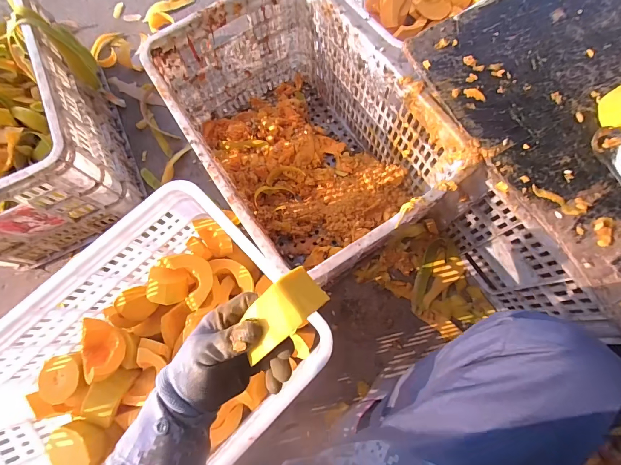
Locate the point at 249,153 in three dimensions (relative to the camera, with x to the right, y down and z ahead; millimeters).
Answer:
(-145, -191, 796)

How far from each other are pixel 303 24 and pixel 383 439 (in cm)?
77.9

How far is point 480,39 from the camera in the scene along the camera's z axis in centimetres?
56.1

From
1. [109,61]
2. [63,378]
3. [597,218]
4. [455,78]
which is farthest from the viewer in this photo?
[109,61]

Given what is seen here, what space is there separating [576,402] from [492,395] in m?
0.07

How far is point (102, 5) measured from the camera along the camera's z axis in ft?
3.35

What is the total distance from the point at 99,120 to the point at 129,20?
0.45 metres

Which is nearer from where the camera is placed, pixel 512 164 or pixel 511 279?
pixel 512 164

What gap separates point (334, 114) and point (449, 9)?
16.14 inches

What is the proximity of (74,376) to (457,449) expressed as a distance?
0.62 metres

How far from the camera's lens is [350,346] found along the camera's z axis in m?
0.71

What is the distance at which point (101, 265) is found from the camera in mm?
525

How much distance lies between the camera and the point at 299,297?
0.32 metres

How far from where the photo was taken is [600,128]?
1.595ft

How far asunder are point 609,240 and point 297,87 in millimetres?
724

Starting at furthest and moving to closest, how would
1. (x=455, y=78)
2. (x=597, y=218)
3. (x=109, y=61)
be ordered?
(x=109, y=61) > (x=455, y=78) > (x=597, y=218)

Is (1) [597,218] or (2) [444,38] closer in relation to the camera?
(1) [597,218]

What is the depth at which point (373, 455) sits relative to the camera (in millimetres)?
342

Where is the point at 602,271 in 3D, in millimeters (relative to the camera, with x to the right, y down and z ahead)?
(390, 51, 456)

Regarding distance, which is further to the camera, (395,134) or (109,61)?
(109,61)

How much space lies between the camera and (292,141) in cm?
77.2

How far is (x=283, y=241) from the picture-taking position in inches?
30.73

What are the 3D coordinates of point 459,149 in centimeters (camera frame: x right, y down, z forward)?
(23.0, -13.0, 51.8)
